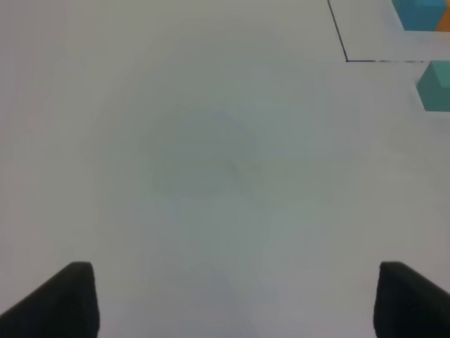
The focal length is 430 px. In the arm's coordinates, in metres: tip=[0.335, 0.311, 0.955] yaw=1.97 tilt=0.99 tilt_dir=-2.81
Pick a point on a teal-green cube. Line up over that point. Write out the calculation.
Teal-green cube: pixel (433, 86)
Going straight down, the gripper lands: below the image
Offset right in the image ≈ 0.250 m
Offset up in the image ≈ 0.298 m
Image right, in the arm's axes = (cos(yaw), sin(yaw)) = (cos(1.97), sin(1.97)) = (-0.389, 0.921)
Image up, in the arm's axes = (-sin(yaw), cos(yaw)) = (-0.921, -0.389)
Move = offset right · image right + offset up · image up = 0.250 · (-0.389, 0.921) + 0.298 · (-0.921, -0.389) = (-0.372, 0.114) m
Goal = tip + move = (0.335, 0.311) + (-0.372, 0.114) = (-0.037, 0.425) m
Distance to move = √((-0.372)² + 0.114²) = 0.389 m
Lined up before moving (within 0.02 m)? 0.389 ≥ 0.02, so no
